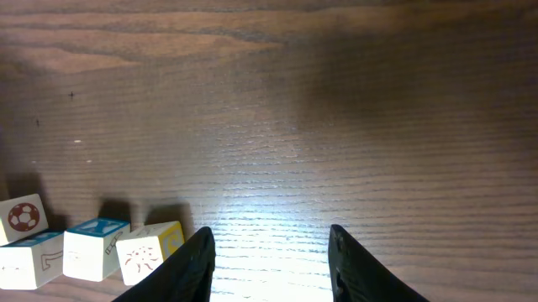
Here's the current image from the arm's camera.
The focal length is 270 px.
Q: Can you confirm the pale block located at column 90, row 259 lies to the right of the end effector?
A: no
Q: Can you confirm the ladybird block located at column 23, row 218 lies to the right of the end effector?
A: no
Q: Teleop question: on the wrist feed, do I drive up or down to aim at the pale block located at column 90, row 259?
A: In the picture, down.
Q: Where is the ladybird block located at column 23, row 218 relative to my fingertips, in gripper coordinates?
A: Move 7.1 inches left, 2.3 inches down and 3.5 inches forward.
